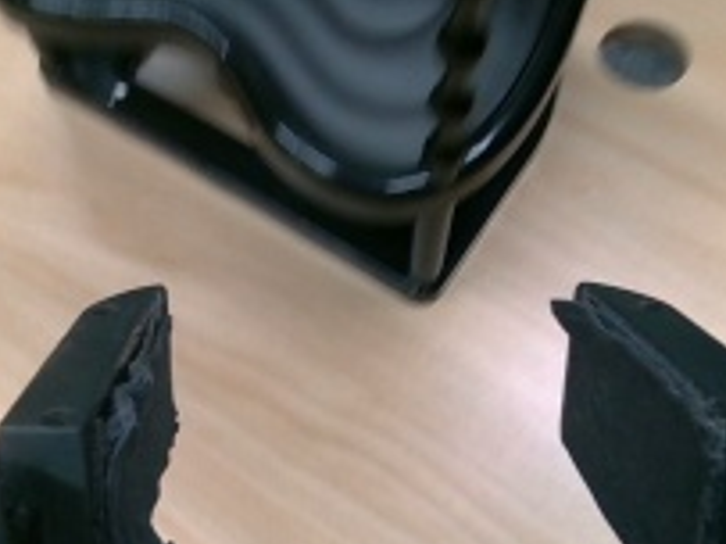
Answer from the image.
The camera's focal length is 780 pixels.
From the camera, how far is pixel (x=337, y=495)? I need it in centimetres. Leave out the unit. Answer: 35
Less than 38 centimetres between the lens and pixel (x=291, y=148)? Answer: Yes.
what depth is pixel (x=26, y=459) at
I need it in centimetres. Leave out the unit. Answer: 7
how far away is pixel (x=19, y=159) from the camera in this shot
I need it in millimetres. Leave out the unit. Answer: 431
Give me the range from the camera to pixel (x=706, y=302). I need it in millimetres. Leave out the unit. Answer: 391
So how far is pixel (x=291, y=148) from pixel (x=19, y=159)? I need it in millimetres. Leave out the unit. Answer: 218
